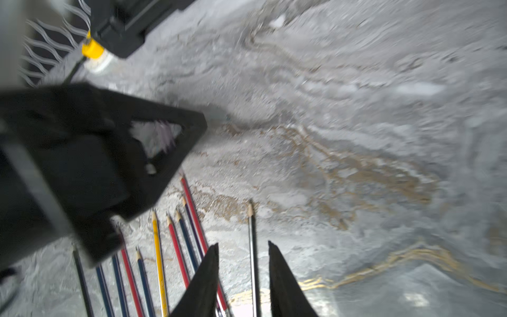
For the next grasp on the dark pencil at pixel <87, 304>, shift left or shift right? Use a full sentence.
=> To reach the dark pencil at pixel <87, 304>, the hand has to go left.
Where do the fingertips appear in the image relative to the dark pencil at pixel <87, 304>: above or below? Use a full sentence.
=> In the image, the fingertips are above the dark pencil at pixel <87, 304>.
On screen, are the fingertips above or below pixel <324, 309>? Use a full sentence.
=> The fingertips appear above pixel <324, 309> in the image.
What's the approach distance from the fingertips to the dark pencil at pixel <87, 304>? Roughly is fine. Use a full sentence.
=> Measured along the approach axis, the fingertips are short of the dark pencil at pixel <87, 304> by 86 millimeters.
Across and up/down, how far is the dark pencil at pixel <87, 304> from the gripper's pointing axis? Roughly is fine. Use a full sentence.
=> The sideways and vertical offset from the gripper's axis to the dark pencil at pixel <87, 304> is 249 millimeters left and 232 millimeters down.
